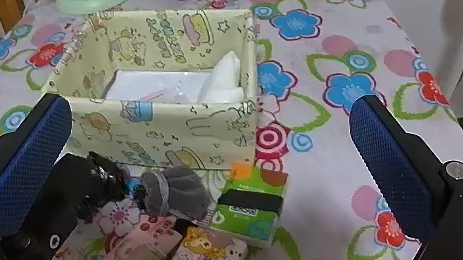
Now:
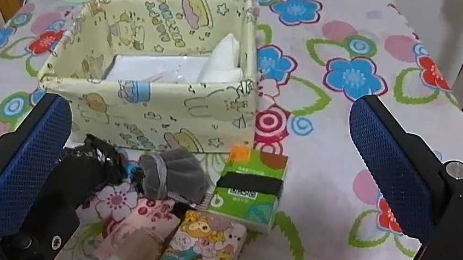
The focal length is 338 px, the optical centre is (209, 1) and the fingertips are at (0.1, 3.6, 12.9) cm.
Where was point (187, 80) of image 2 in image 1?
[188, 97]
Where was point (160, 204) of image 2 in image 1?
[162, 220]
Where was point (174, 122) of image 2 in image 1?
[175, 140]
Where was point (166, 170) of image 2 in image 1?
[168, 188]
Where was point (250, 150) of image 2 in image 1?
[251, 168]
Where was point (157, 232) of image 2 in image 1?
[160, 248]
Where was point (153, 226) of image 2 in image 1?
[155, 242]
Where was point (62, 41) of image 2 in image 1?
[63, 58]
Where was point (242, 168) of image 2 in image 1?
[243, 185]
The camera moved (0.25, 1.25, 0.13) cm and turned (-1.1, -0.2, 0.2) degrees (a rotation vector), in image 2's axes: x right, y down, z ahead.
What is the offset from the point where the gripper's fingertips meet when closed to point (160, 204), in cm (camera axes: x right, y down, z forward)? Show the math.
In image 1: (162, 220)
Lens distortion: too large to triangulate
Estimated depth ≈ 25.3 cm
Right of the camera ≈ -4.3 cm
Down from the camera ≈ 17.6 cm
Offset = (right, down, depth) - fingertips = (-4.3, 17.6, 25.3) - (0.1, 3.6, 12.9) = (-4.4, 14.0, 12.4) cm
Between the fingers? no
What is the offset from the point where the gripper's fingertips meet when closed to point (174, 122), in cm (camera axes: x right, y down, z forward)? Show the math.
In image 1: (175, 140)
Lens distortion: too large to triangulate
Estimated depth ≈ 28.1 cm
Right of the camera ≈ -3.1 cm
Down from the camera ≈ 10.6 cm
Offset = (right, down, depth) - fingertips = (-3.1, 10.6, 28.1) - (0.1, 3.6, 12.9) = (-3.2, 7.0, 15.2) cm
Between the fingers? no
